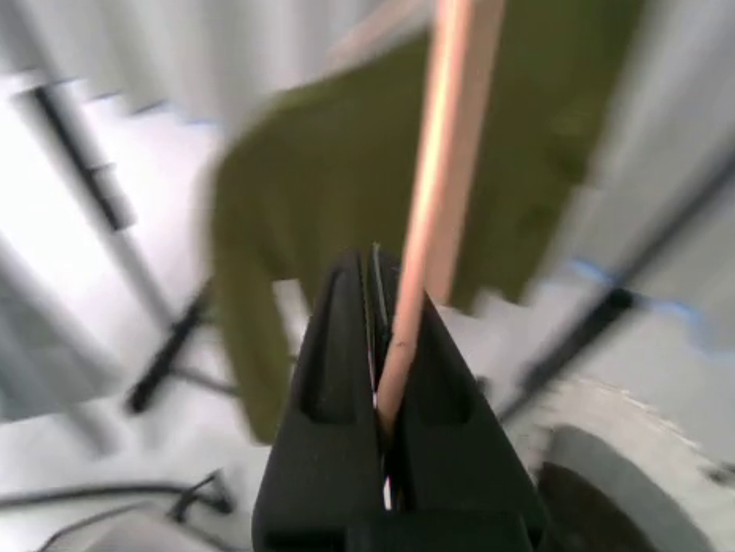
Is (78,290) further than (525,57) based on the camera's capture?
Yes

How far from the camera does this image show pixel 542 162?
0.600 m

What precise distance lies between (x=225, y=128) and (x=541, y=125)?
117.0cm

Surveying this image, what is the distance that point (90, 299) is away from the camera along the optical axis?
1.283m

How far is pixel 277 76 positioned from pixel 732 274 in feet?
4.035

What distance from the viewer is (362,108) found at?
40.0 cm

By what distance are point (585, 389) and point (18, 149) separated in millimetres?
1716

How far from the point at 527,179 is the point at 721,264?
91.8cm

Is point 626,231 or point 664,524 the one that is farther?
point 626,231

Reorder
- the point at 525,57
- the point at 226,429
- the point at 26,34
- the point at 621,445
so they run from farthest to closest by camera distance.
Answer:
the point at 26,34, the point at 226,429, the point at 621,445, the point at 525,57

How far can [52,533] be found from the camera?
1.012 m

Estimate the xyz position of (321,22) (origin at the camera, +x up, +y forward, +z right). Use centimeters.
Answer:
(58.0, 116.6, -11.0)

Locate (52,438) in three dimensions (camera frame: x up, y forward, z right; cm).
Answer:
(-37.6, 110.7, -72.7)

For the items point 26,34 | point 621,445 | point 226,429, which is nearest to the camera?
point 621,445

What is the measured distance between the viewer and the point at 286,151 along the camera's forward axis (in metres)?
0.401

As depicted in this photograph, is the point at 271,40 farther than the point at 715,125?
Yes

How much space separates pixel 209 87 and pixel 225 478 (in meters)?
1.015

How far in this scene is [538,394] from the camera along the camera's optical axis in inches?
30.66

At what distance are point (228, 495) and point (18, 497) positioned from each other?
18.24 inches

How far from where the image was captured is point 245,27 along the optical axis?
1285 mm

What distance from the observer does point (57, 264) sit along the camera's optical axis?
4.356ft

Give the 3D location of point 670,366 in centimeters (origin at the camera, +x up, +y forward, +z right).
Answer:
(-22.9, 136.9, 76.5)

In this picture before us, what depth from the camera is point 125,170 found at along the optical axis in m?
1.518
